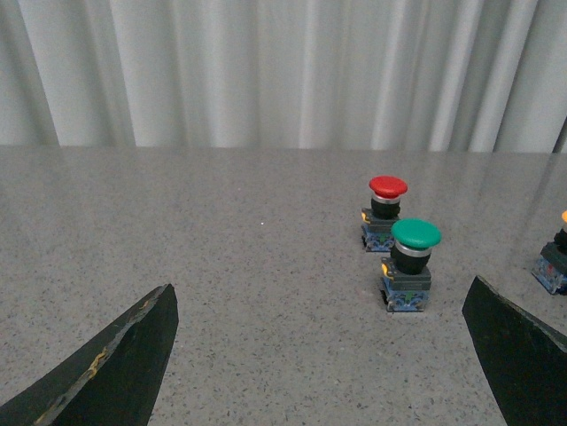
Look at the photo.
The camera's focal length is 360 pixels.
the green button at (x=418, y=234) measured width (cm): 3.6
